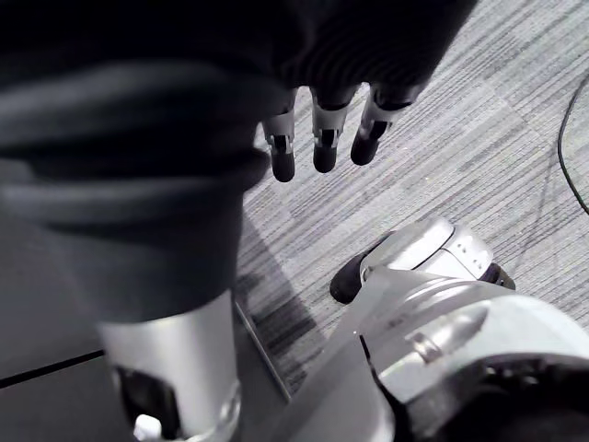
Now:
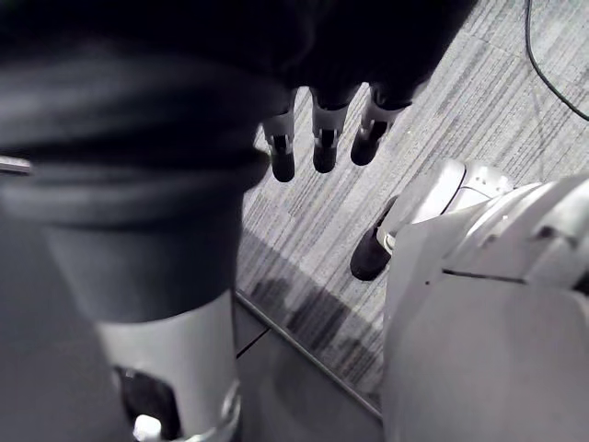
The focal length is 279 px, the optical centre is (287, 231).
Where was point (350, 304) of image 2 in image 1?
[317, 319]
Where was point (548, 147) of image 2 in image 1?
[549, 237]
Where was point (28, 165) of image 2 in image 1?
on the gripper
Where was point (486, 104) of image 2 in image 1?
[506, 177]
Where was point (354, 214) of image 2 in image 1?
[351, 235]
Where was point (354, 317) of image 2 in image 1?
[317, 332]
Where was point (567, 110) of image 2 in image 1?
[578, 209]
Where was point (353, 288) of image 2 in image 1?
[325, 305]
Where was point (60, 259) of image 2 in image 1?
on the gripper
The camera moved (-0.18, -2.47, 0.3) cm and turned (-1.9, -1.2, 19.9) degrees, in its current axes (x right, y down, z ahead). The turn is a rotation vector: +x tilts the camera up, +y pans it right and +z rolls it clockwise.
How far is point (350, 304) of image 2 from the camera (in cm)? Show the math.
In image 1: (317, 319)
Lens distortion: small
With the camera's turn undone = (317, 319) rotated by (1.9, 1.2, -19.9) degrees = (349, 293)
Disparity in y = 293 - 304 = -11 px
Pixels from centre = 293 - 231 = 62 px
Depth = (focal length * move down - pixels from centre * move ahead) / disparity = (279 * (-2.47) - 62 * 0.3) / (-11) = (-689.13 - 18.6) / (-11) = -707.73 / (-11) = 64.3 cm
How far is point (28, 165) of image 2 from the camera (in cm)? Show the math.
In image 1: it moves with the camera, so can't triangulate
Depth by eye: about 5.0 cm
